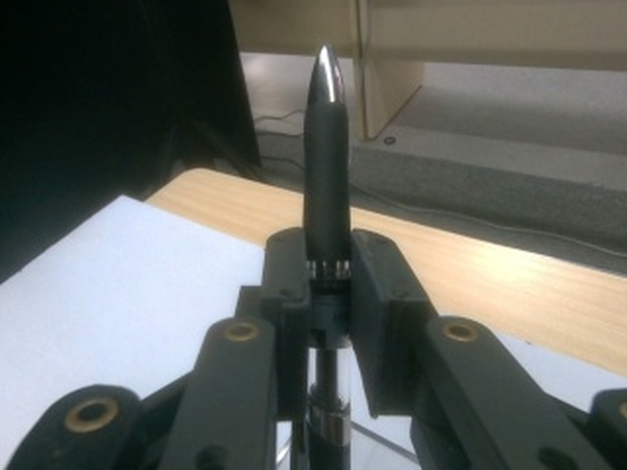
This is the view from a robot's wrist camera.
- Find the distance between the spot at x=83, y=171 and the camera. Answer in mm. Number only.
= 1111
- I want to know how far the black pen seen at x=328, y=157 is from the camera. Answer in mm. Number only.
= 87
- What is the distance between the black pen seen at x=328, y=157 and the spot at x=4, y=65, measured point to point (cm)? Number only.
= 112.8
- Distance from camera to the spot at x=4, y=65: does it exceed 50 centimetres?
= Yes
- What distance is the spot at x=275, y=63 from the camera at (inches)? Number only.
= 102.2
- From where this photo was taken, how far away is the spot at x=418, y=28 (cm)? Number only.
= 142.9
